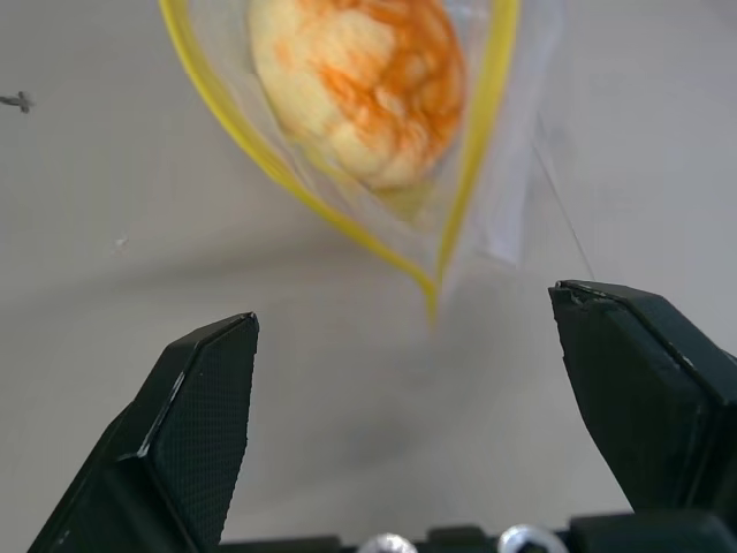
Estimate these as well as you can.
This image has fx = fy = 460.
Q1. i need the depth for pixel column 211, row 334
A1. roughly 8.1 cm

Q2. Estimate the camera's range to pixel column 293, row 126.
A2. roughly 14.9 cm

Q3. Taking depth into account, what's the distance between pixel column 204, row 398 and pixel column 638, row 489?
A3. roughly 6.9 cm

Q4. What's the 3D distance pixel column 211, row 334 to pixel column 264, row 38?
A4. roughly 10.9 cm

